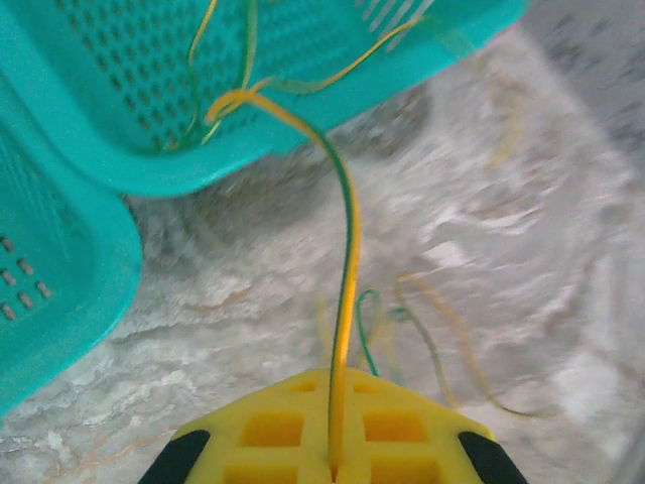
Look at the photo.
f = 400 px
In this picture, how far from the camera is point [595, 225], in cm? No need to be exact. 35 cm, roughly.
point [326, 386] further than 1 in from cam yes
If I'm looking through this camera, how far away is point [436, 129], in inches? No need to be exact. 12 in from the camera.
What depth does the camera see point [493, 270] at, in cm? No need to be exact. Depth: 30 cm.
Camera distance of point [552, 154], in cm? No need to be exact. Depth: 35 cm.
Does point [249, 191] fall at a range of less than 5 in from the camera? no
